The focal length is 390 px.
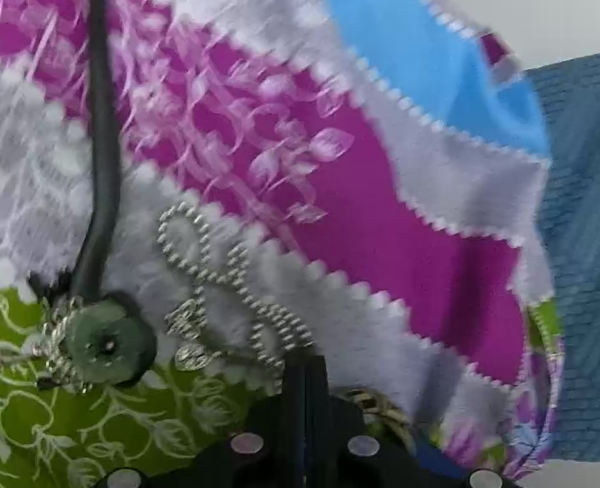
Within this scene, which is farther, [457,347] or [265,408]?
[457,347]

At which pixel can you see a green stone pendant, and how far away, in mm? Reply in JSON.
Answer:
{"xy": [109, 343], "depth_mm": 89}

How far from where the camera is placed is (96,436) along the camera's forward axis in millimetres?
90

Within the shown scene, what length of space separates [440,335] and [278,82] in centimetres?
13.8

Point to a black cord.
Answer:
(101, 100)

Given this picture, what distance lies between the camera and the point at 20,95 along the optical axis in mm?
83

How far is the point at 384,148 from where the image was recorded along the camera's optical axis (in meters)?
0.15

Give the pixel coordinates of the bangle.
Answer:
(381, 407)

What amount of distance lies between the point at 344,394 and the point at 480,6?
1.687 ft

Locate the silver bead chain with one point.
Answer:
[237,279]

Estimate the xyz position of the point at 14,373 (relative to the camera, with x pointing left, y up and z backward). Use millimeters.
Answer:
(74, -32, -78)

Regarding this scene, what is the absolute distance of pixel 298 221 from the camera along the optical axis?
13.8cm

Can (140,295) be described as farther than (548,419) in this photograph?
No

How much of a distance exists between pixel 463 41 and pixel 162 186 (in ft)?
0.63

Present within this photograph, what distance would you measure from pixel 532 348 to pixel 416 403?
0.14m

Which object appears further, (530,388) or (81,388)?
(530,388)

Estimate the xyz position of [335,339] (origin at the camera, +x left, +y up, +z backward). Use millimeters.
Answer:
(-13, -35, -142)

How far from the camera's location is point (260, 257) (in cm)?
13.5

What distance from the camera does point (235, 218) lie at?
131 mm

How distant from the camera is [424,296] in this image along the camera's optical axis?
0.18 meters

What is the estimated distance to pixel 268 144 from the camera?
137 millimetres
